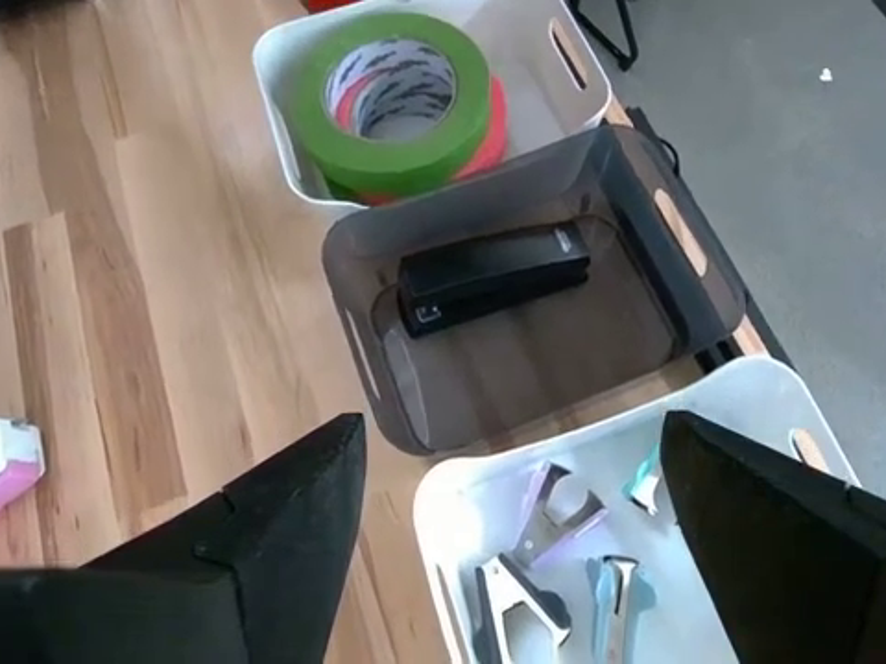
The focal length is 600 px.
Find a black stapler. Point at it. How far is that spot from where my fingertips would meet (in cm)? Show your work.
Where the fingertips would meet: at (524, 434), depth ≈ 10.9 cm
Black stapler: at (475, 277), depth ≈ 34.5 cm
Forward = object depth - fingertip depth = 34.5 - 10.9 = 23.6 cm
Right of the fingertips ≈ -0.5 cm
Down from the fingertips ≈ -5.0 cm
Straight-line distance = √(forward² + right² + down²) = √(23.6² + (-0.5)² + (-5.0)²) = 24.1 cm
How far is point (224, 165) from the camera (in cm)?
44.0
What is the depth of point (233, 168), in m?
0.44
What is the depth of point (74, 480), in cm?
36.3
